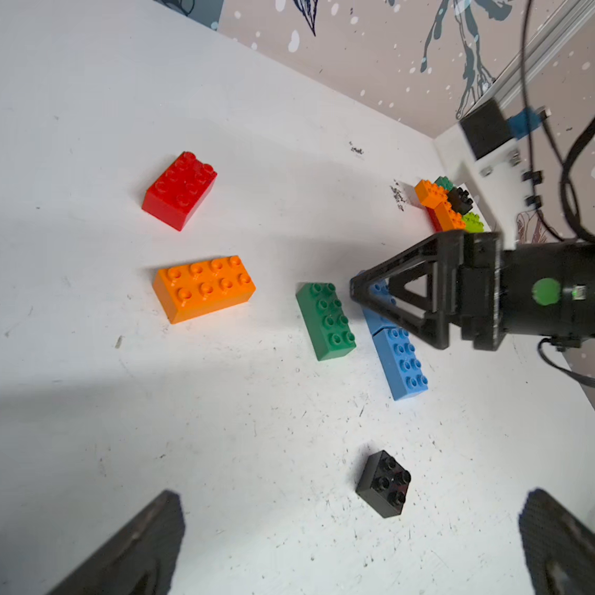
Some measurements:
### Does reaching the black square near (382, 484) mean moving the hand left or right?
right

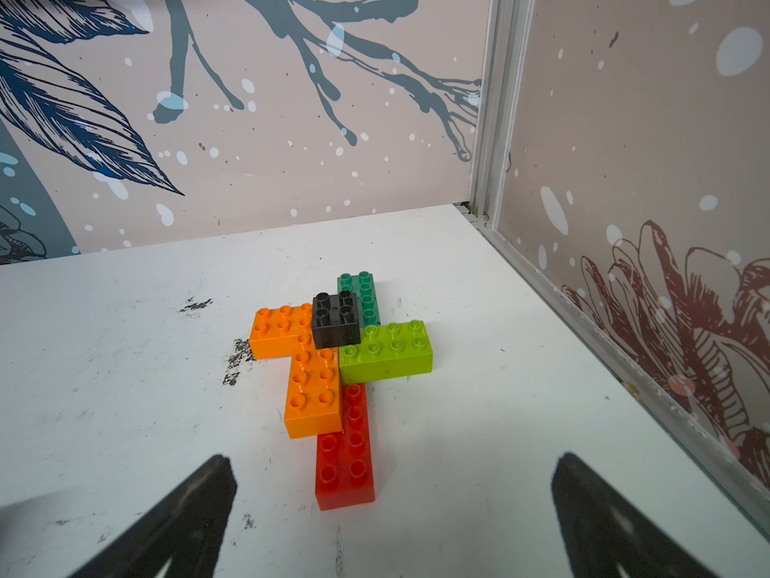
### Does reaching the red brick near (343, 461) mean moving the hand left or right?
left

